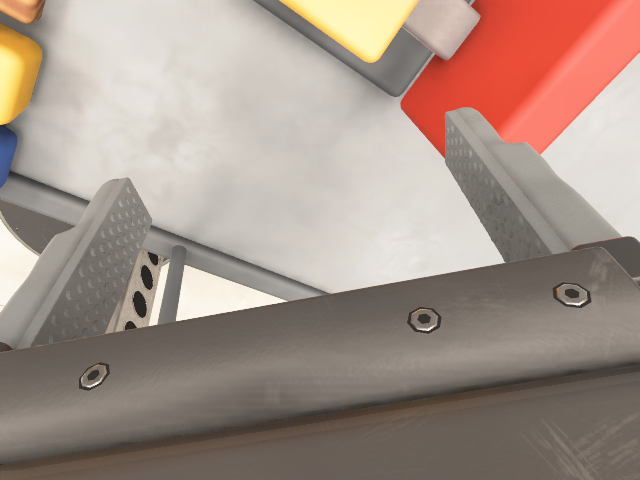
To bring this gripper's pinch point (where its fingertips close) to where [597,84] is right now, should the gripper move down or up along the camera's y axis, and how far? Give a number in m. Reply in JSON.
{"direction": "up", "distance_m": 0.044}

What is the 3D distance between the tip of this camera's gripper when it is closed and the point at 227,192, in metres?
0.284

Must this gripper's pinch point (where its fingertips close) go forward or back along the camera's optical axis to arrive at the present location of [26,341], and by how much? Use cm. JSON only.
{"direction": "back", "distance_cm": 5.8}

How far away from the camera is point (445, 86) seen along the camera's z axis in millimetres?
248

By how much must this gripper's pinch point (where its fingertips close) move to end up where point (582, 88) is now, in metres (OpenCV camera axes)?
(0.128, -0.042, 0.036)

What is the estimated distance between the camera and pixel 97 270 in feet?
0.393

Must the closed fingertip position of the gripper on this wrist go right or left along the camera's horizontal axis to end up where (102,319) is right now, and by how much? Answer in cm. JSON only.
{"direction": "left", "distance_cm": 5.0}

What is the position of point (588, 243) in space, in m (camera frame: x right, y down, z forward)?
(0.052, 0.001, 0.081)

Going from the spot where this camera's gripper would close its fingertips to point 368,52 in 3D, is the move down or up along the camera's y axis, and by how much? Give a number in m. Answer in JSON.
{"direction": "up", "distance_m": 0.069}

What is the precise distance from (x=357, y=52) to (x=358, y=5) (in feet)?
0.070

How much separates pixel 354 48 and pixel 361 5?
0.063ft

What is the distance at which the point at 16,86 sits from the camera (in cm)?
29.4

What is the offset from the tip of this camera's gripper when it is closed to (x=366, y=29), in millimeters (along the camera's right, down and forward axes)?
(34, -78, 55)

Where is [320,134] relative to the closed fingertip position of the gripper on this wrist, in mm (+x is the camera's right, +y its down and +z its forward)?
(12, -75, 249)

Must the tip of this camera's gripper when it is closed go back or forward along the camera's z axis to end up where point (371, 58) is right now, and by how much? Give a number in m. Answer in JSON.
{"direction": "forward", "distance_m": 0.064}

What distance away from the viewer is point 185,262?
45.2 cm

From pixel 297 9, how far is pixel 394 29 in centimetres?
4.9

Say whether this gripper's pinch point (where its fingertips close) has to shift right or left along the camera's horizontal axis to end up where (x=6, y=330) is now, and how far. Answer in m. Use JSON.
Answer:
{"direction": "left", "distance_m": 0.060}

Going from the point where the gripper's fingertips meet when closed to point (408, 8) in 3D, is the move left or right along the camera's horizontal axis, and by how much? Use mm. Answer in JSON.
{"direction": "right", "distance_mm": 54}

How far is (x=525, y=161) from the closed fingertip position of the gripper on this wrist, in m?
0.077
